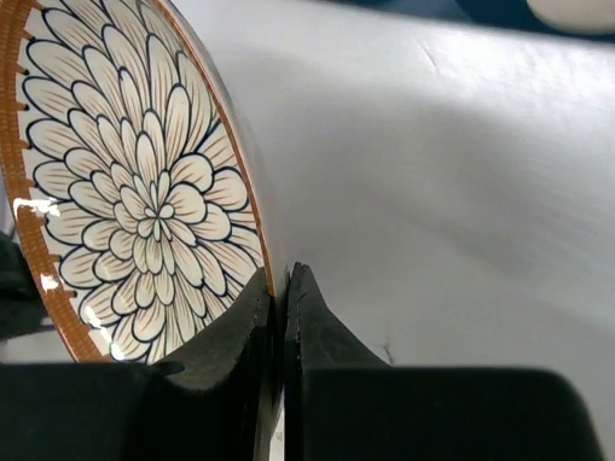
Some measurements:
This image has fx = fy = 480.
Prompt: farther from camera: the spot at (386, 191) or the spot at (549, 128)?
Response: The spot at (386, 191)

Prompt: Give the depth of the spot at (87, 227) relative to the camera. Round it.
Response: 23 centimetres

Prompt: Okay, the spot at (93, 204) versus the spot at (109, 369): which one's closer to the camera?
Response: The spot at (109, 369)

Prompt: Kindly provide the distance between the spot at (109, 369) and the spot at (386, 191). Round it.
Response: 23 centimetres

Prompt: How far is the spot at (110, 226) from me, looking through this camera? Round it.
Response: 23 centimetres

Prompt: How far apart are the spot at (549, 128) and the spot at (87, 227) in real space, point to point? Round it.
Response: 22 centimetres

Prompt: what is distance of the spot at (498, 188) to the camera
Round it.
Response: 22 centimetres

